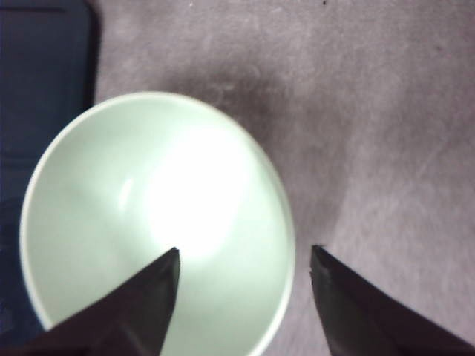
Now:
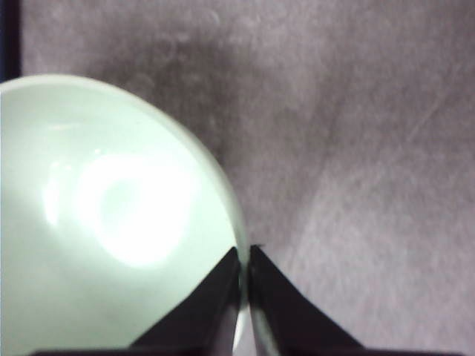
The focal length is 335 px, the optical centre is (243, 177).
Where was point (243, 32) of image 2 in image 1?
[278, 84]
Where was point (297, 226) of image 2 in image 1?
hidden
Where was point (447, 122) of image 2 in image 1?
[451, 161]
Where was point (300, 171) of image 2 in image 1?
[324, 199]
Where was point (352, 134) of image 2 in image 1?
[369, 169]
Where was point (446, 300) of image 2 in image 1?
[456, 322]
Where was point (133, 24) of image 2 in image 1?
[189, 76]
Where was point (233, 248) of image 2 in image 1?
moved
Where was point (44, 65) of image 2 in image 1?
hidden
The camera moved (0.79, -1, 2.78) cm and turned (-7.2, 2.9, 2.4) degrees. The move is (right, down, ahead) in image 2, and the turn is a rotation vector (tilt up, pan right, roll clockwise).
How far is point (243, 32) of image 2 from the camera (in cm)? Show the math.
Match in image 1: (278, 84)
Lens distortion: small
Without the rotation = (278, 84) rotated by (7.2, -2.9, -2.4) degrees = (257, 36)
Parallax in x = 257 - 243 = 14 px
Pixels from centre = 257 - 243 = 14 px
Depth = (focal length · move right - pixels from centre · move ahead) / parallax = (335 · 0.79 - 14 · 2.78) / 14 = (264.65 - 38.92) / 14 = 225.73 / 14 = 16.1 cm
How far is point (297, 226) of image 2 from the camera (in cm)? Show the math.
Match in image 1: hidden, so can't triangulate
Depth ≈ 16.5 cm
